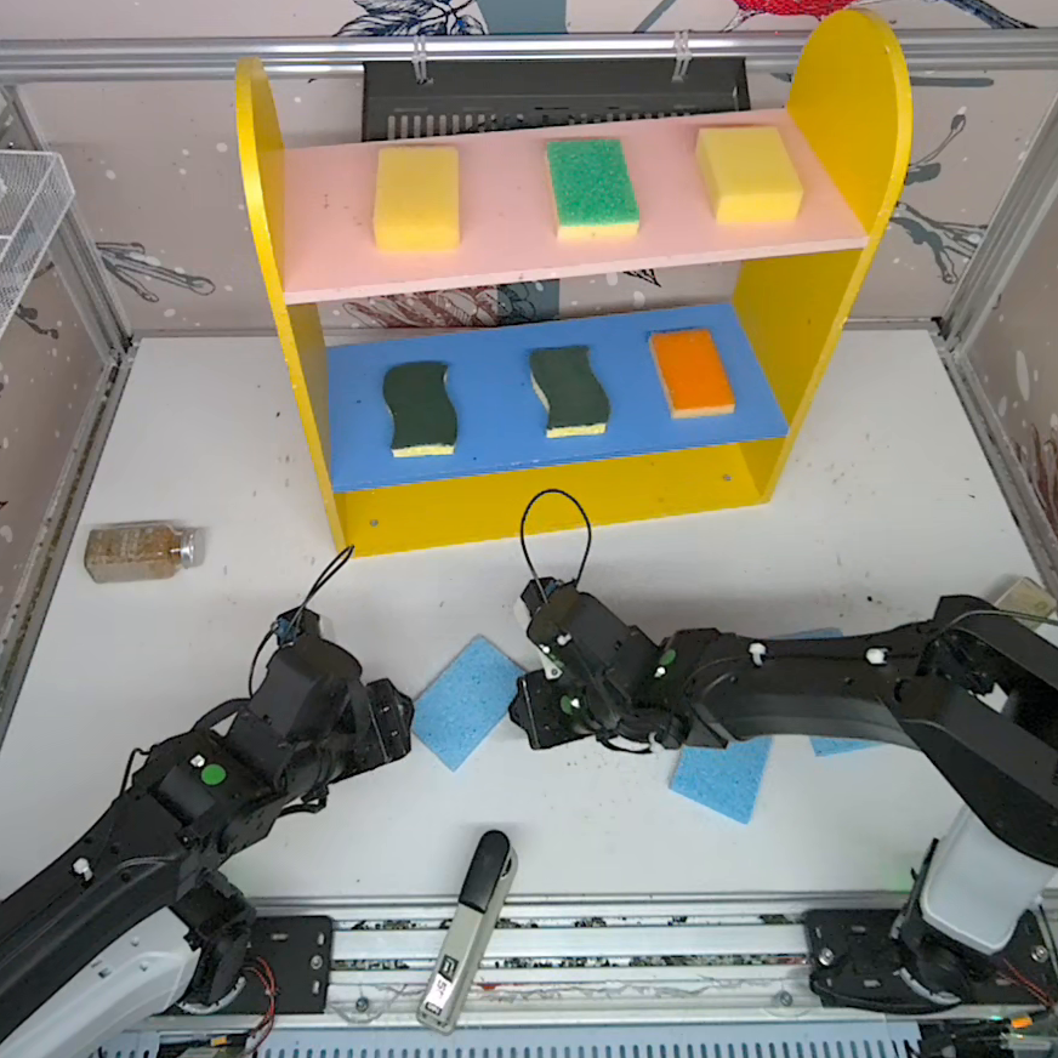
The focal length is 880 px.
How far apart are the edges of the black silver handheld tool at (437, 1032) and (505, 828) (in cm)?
15.5
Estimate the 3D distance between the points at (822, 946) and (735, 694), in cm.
32.6
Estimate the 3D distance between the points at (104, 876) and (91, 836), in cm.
3.0
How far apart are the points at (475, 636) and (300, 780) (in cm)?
32.1
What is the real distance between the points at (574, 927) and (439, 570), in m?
0.374
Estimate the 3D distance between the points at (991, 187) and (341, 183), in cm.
82.5
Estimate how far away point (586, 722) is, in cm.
75.3
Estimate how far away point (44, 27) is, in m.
0.937
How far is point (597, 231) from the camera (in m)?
0.733
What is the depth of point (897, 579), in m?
0.971
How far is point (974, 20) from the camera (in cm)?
94.5
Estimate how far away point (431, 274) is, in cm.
70.7
